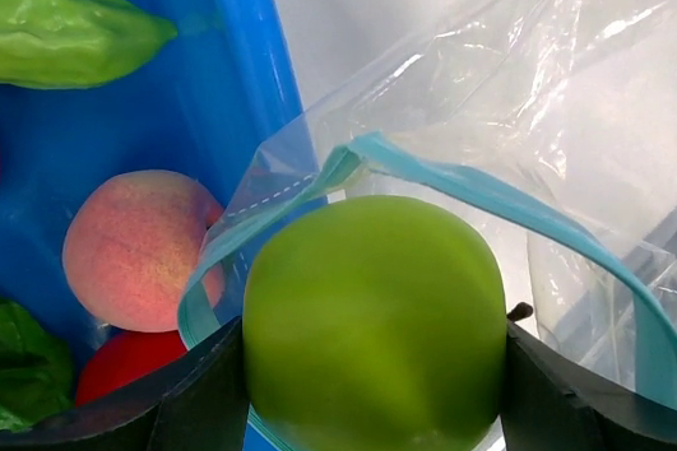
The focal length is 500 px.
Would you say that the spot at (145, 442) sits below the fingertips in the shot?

Yes.

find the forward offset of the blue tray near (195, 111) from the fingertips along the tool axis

Around 0.148 meters.

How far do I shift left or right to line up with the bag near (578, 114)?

0.140 meters right.

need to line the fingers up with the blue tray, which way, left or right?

Left.

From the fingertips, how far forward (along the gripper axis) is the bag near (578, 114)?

Around 0.236 meters.

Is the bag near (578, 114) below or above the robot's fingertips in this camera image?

Above.

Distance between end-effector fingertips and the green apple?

Around 0.038 meters.

